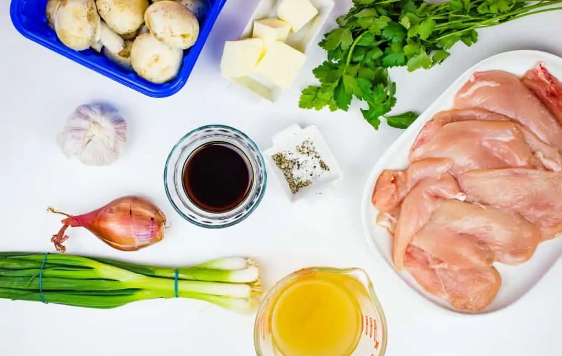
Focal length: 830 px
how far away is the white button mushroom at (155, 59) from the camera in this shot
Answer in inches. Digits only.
24.7
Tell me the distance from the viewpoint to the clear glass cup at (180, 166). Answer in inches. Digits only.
27.1
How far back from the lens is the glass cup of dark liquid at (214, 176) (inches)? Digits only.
27.3
